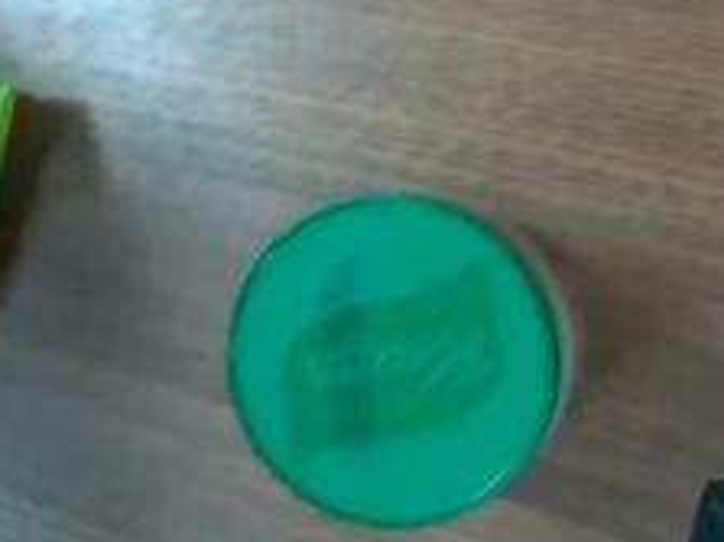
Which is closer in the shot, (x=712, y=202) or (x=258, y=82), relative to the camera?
(x=712, y=202)

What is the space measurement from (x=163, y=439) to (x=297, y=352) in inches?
4.54

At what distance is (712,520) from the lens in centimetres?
9.8

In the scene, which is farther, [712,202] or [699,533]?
[712,202]

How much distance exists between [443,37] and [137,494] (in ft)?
0.53

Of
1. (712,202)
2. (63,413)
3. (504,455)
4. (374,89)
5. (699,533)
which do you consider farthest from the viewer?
(63,413)

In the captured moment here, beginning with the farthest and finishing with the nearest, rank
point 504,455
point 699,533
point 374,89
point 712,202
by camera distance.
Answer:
1. point 374,89
2. point 712,202
3. point 504,455
4. point 699,533

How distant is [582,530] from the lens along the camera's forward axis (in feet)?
0.94

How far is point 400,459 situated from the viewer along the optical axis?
21.1cm

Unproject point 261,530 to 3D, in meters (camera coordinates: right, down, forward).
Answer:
(-0.030, 0.073, 0.309)

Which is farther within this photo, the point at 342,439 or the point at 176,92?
the point at 176,92

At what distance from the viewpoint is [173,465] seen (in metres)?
0.32

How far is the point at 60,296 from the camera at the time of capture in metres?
0.33

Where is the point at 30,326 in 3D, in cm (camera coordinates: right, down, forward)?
(-10.5, 1.8, 32.8)

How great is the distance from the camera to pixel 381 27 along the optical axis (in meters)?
0.30

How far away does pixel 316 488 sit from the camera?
8.47 inches

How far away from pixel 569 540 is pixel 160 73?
174 millimetres

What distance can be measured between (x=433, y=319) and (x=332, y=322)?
0.066 ft

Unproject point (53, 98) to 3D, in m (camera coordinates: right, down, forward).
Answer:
(-0.099, -0.055, 0.324)

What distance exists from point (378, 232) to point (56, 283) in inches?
5.93

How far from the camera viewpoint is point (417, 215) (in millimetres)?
210

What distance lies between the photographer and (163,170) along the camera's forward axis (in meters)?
0.32

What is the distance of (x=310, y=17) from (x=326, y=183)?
0.05 meters
